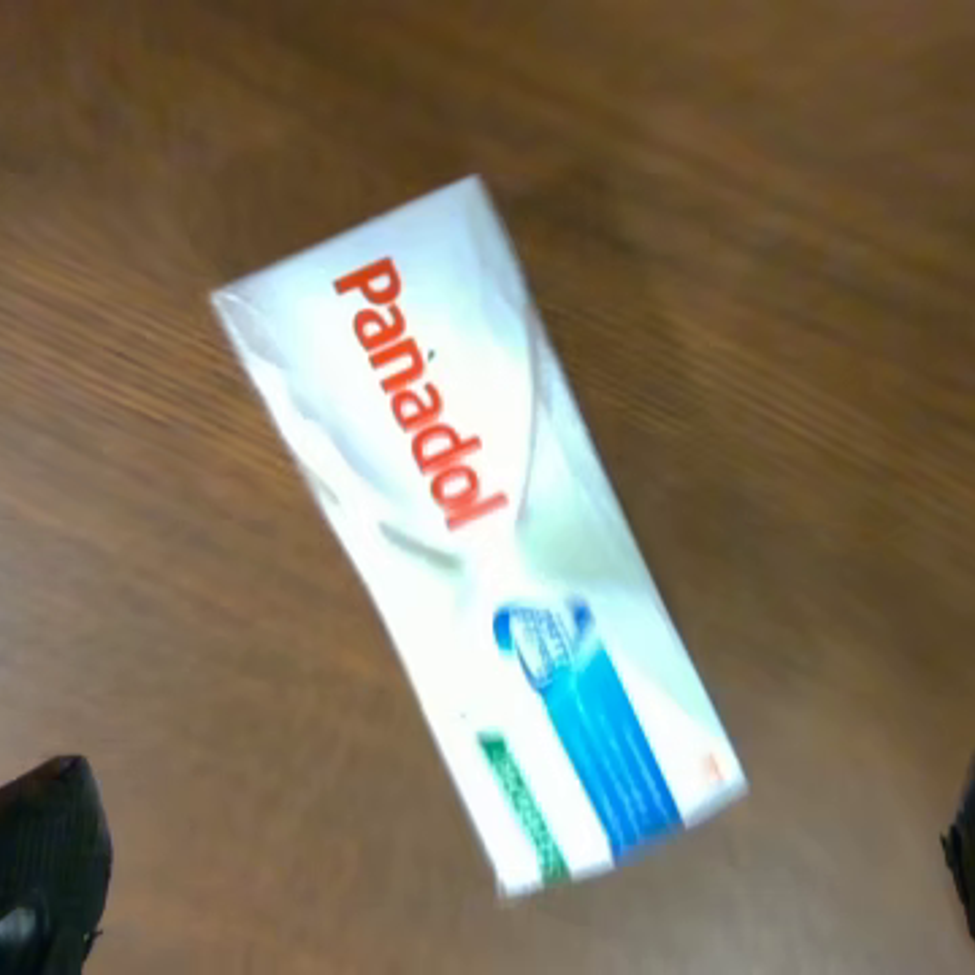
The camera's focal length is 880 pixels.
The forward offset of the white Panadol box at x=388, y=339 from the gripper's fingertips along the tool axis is 74 millimetres.
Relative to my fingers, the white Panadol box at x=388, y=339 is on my left.
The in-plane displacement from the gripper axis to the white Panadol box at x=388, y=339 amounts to 25 millimetres to the left and 29 millimetres up.
